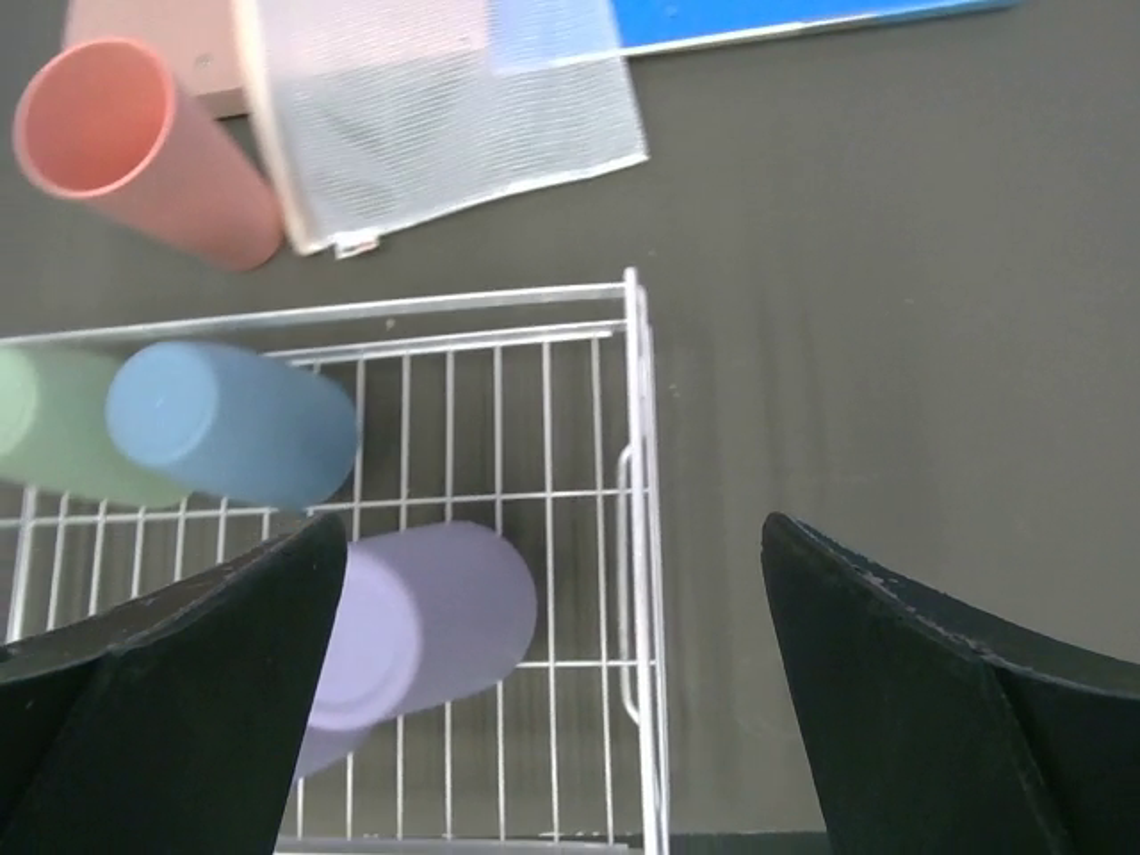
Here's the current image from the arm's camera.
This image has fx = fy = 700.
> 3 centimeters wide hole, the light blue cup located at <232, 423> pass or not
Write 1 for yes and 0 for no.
0
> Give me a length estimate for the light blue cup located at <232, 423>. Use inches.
Somewhere around 4.6 inches.
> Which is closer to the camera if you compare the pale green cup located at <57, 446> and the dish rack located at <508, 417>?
It's the pale green cup.
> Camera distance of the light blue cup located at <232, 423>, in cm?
I'd say 29.0 centimeters.
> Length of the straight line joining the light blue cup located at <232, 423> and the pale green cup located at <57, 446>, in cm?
Roughly 8.9 centimeters.
